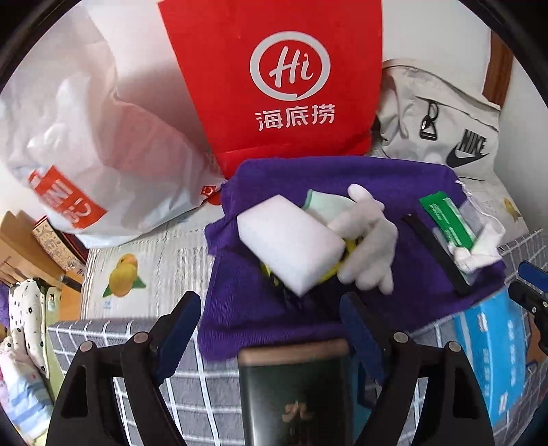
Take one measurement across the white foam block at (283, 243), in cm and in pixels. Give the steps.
Physical size ≈ 5.5 cm
Opposite edges: (264, 263), (310, 216)
Apparent size = √((310 − 264)² + (263 − 216)²) = 66 px
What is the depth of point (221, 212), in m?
0.273
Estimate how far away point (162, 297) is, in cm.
21.9
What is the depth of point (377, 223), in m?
0.178
